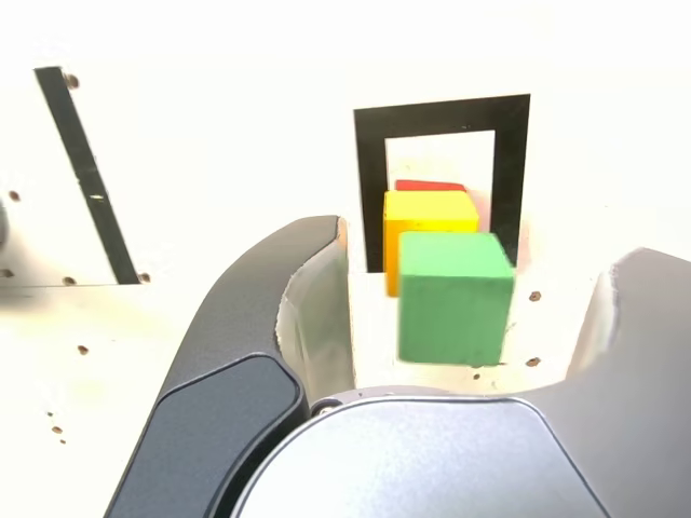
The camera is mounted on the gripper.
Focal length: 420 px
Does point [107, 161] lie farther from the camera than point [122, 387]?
no

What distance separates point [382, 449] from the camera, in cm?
About 5.3 cm from the camera.

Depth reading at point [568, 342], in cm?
29.3 cm, roughly.

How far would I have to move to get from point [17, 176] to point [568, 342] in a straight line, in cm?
Roughly 39.6 cm in a straight line.

